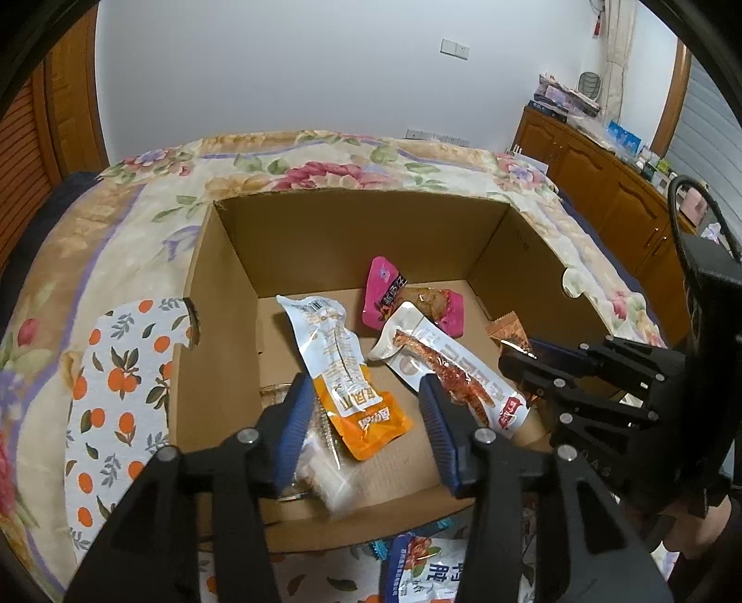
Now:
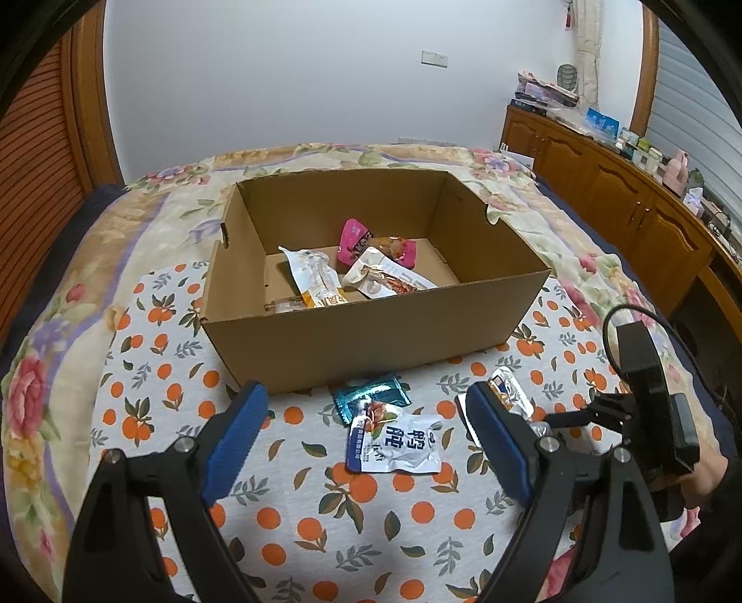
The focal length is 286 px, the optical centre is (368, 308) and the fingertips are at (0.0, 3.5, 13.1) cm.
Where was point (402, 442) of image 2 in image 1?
[446, 577]
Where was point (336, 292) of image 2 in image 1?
[362, 382]
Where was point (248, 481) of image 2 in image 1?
out of view
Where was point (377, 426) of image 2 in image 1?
[418, 563]
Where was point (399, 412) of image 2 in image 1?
[443, 545]
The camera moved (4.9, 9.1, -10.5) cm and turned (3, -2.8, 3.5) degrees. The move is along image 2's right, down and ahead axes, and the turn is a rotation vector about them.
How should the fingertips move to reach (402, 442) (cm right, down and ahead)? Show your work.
Match in image 1: (446, 577)
Lens distortion: too large to triangulate
Depth by eye ≈ 22.9 cm
Right of the camera ≈ 3.0 cm
Down from the camera ≈ 11.7 cm
From the fingertips = (right, down, depth) − fingertips = (3.0, 11.7, 22.9) − (0.0, 3.5, 13.1) = (3.0, 8.2, 9.8) cm
Between the fingers? no
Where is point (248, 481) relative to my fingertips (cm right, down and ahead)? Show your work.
Match in image 1: out of view, so can't triangulate
Depth by eye ≈ 20.4 cm
Right of the camera ≈ -10.7 cm
Down from the camera ≈ 15.4 cm
From the fingertips = (right, down, depth) − fingertips = (-10.7, 15.4, 20.4) − (0.0, 3.5, 13.1) = (-10.7, 11.9, 7.3) cm
Between the fingers? no
